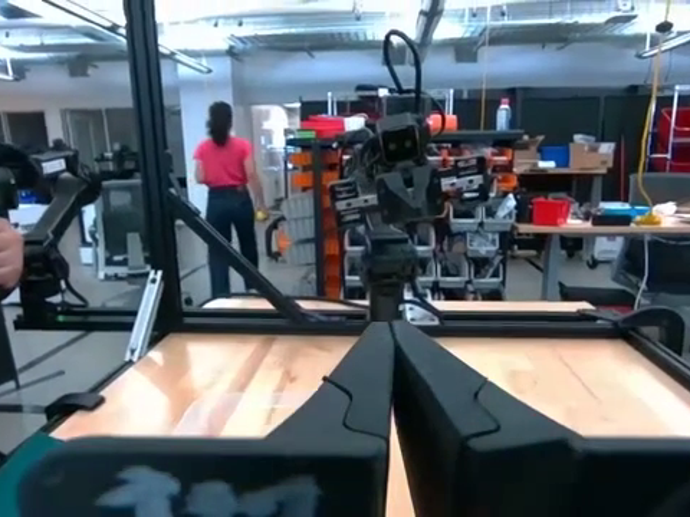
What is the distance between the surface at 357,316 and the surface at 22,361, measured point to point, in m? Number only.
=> 2.60
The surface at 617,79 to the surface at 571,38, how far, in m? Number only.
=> 0.59
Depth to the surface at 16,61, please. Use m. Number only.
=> 4.40
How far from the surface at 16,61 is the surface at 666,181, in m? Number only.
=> 5.41
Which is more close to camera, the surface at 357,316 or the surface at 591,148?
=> surface at 357,316
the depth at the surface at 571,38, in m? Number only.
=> 4.19
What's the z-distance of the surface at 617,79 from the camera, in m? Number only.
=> 3.95
